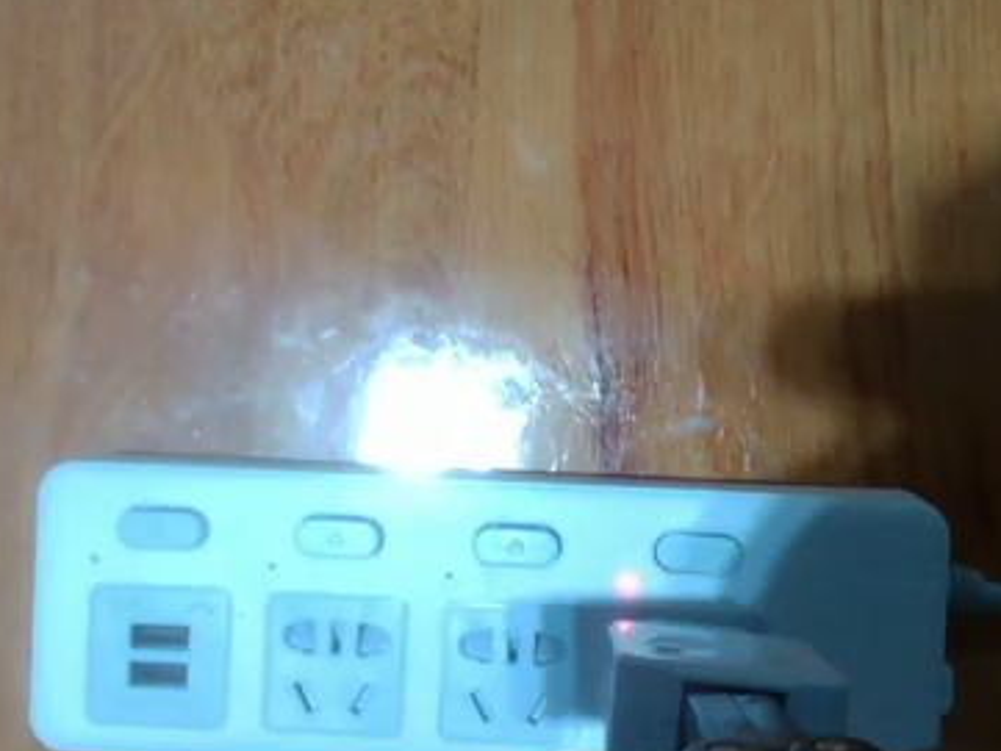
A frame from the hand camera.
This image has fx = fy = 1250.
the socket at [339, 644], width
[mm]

32

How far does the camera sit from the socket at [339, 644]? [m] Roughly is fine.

0.29

